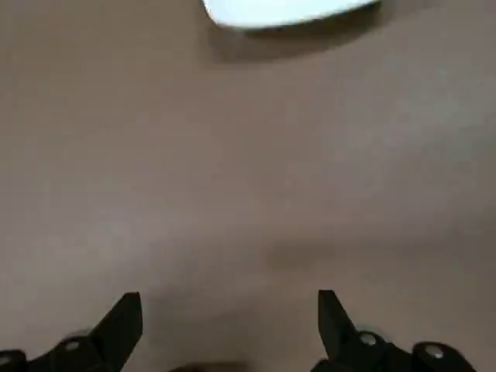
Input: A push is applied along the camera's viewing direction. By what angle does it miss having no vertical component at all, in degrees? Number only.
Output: 79
